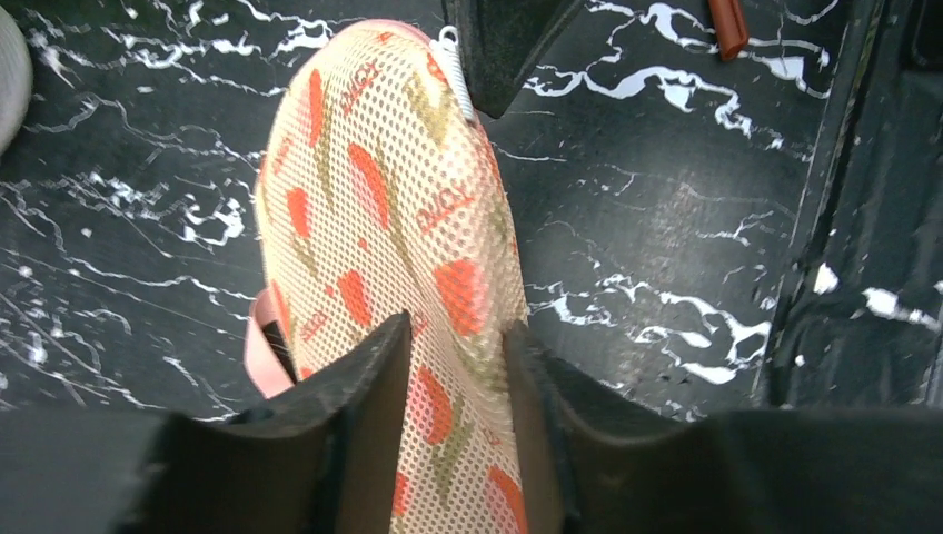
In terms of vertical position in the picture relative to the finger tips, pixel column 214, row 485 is further down.
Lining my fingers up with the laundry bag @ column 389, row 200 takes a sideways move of 0.02 meters to the left.
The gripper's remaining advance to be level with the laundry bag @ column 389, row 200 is 0.03 meters.
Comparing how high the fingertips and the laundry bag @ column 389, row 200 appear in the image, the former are lower.
